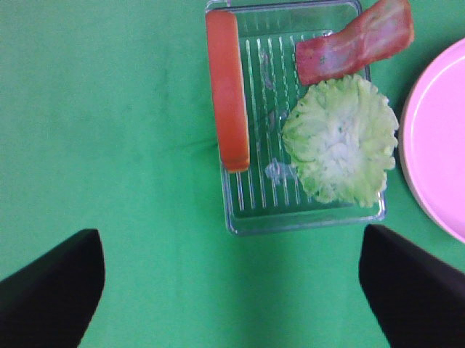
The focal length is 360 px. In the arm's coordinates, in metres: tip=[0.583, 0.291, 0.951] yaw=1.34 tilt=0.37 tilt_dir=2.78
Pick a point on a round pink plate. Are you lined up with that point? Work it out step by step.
Round pink plate: at (431, 133)
Spot straight below the gripper: (214, 192)
Gap right in the picture ~ 0.205 m
Gap up in the picture ~ 0.059 m
Picture right, in the arm's axes = (cos(yaw), sin(yaw)) = (cos(1.34), sin(1.34)) = (0.229, 0.973)
Picture up, in the arm's axes = (-sin(yaw), cos(yaw)) = (-0.973, 0.229)
Move = gap right * picture right + gap up * picture up = 0.205 * (0.229, 0.973) + 0.059 * (-0.973, 0.229) = (-0.010, 0.213) m
Target = tip + move = (0.583, 0.291) + (-0.010, 0.213) = (0.573, 0.504) m
Length of the move = sqrt((-0.010)**2 + 0.213**2) = 0.213 m
Lined up (within 0.02 m)? 0.213 >= 0.02, so no
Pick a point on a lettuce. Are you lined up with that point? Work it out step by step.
Lettuce: at (339, 139)
Spot straight below the gripper: (214, 192)
Gap right in the picture ~ 0.114 m
Gap up in the picture ~ 0.052 m
Picture right, in the arm's axes = (cos(yaw), sin(yaw)) = (cos(1.34), sin(1.34)) = (0.229, 0.973)
Picture up, in the arm's axes = (-sin(yaw), cos(yaw)) = (-0.973, 0.229)
Move = gap right * picture right + gap up * picture up = 0.114 * (0.229, 0.973) + 0.052 * (-0.973, 0.229) = (-0.024, 0.123) m
Target = tip + move = (0.583, 0.291) + (-0.024, 0.123) = (0.559, 0.414) m
Length of the move = sqrt((-0.024)**2 + 0.123**2) = 0.125 m
Lined up (within 0.02 m)? 0.125 >= 0.02, so no
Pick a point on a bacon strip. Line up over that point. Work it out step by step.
Bacon strip: at (380, 32)
Spot straight below the gripper: (214, 192)
Gap right in the picture ~ 0.125 m
Gap up in the picture ~ 0.132 m
Picture right, in the arm's axes = (cos(yaw), sin(yaw)) = (cos(1.34), sin(1.34)) = (0.229, 0.973)
Picture up, in the arm's axes = (-sin(yaw), cos(yaw)) = (-0.973, 0.229)
Move = gap right * picture right + gap up * picture up = 0.125 * (0.229, 0.973) + 0.132 * (-0.973, 0.229) = (-0.100, 0.152) m
Target = tip + move = (0.583, 0.291) + (-0.100, 0.152) = (0.483, 0.443) m
Length of the move = sqrt((-0.100)**2 + 0.152**2) = 0.182 m
Lined up before moving (within 0.02 m)? 0.182 >= 0.02, so no
